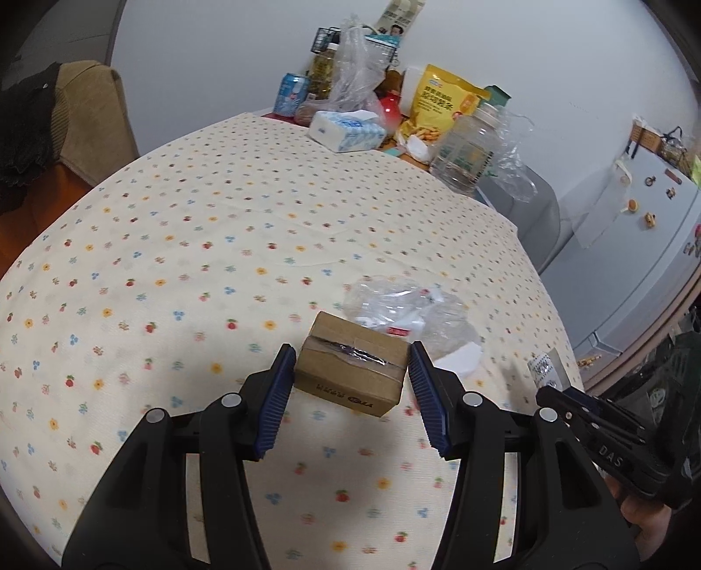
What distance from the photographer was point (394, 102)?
629mm

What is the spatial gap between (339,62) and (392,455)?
30.22 inches

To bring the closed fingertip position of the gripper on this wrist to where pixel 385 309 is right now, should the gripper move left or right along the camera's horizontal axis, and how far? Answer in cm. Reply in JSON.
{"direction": "right", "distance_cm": 2.4}

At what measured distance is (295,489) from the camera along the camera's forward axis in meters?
0.108

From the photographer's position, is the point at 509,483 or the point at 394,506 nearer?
the point at 394,506

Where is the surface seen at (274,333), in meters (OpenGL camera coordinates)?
(-0.050, -0.035, -0.171)

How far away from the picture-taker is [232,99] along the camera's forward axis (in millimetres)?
834

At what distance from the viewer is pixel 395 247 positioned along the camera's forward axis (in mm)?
296

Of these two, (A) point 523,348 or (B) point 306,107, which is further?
(B) point 306,107

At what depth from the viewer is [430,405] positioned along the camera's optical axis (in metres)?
0.081

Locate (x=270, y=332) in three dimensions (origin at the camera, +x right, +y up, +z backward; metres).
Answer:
(-0.053, -0.034, -0.171)

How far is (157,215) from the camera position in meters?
0.200

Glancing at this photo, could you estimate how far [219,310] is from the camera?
0.166 meters

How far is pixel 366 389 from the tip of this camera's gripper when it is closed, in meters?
0.029

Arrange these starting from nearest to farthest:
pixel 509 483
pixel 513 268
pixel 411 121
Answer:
1. pixel 509 483
2. pixel 513 268
3. pixel 411 121

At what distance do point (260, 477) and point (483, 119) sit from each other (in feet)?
2.198

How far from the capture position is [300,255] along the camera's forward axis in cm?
23.1

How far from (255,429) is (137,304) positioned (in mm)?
143

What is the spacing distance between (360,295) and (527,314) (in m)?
0.256

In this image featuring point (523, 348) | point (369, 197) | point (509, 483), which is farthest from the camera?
point (369, 197)

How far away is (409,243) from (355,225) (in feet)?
0.225

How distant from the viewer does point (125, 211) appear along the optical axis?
187 millimetres

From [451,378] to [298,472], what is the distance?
9.7 centimetres

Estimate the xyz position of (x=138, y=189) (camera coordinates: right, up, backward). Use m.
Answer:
(-0.230, 0.099, -0.212)

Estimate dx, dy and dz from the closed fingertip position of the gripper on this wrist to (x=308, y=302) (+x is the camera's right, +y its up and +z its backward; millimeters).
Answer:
(-31, 19, -70)

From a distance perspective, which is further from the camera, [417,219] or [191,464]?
[417,219]

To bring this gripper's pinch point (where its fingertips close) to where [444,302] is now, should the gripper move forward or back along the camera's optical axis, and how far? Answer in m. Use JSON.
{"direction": "forward", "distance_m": 0.062}
